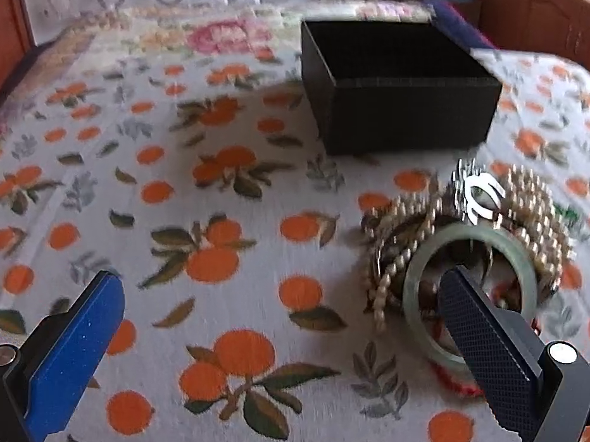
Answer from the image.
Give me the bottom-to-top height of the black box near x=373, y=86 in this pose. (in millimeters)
It's 57 mm tall.

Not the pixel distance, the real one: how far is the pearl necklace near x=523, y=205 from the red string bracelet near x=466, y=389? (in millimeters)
Roughly 124 mm.

